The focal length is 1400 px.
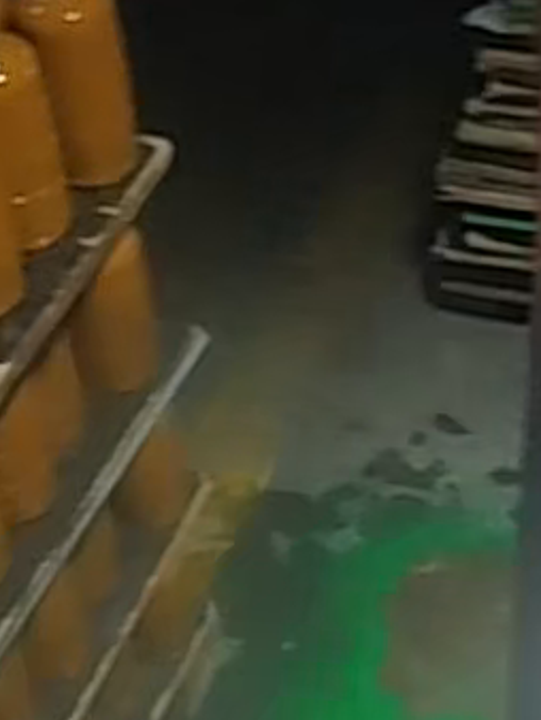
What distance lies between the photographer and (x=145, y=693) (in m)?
1.484

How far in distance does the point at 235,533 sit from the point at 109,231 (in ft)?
2.251

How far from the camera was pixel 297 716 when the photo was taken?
1628mm

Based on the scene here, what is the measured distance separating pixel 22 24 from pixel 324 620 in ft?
2.854

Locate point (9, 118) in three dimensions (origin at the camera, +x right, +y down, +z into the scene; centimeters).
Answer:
(-19.4, -17.9, 106.1)

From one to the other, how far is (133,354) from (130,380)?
0.94 inches

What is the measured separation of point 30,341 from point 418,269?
38.58 inches

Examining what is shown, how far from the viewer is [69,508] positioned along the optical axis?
4.124 ft

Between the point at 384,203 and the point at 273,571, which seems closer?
the point at 273,571

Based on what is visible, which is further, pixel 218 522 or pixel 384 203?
pixel 384 203

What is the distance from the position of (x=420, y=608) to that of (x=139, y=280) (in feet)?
1.938

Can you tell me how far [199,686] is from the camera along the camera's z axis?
1579mm

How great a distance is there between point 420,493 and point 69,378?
0.727 meters

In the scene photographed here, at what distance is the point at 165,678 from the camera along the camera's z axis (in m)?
1.517

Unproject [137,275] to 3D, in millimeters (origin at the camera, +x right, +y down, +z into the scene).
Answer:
(-118, -74, 1255)

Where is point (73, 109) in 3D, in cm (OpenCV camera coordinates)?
(-15.9, -20.0, 115.1)

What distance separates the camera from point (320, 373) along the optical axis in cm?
203.7

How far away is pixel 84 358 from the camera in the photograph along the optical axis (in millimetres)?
1254

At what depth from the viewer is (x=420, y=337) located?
197.4 centimetres

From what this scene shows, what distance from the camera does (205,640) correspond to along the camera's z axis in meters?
1.566
